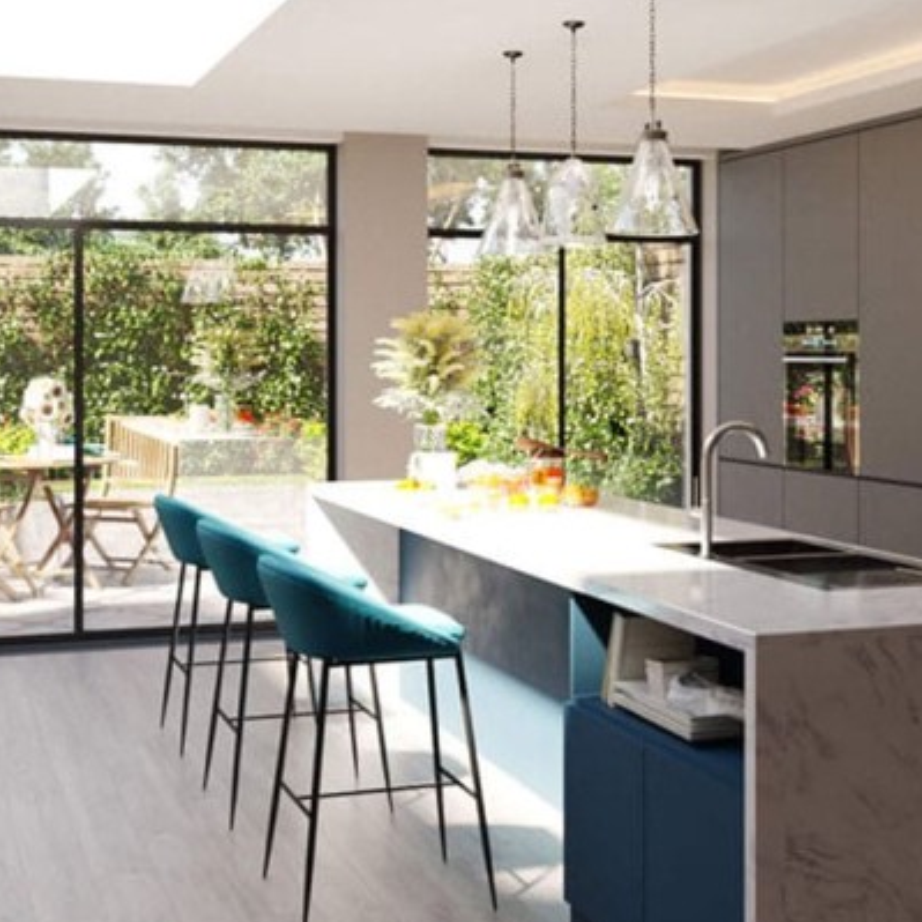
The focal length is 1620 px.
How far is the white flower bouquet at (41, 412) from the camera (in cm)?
747.7
